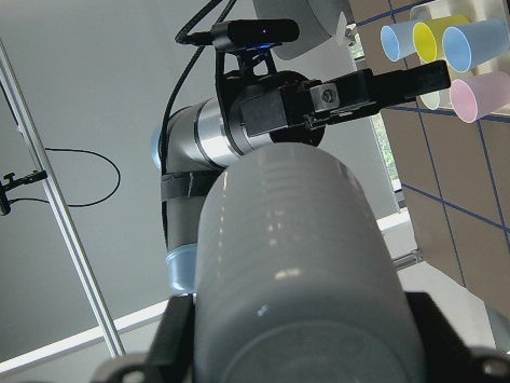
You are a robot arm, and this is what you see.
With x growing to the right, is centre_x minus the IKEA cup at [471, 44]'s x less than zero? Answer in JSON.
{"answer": "yes"}
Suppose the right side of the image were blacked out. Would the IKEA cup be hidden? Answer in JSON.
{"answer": "yes"}
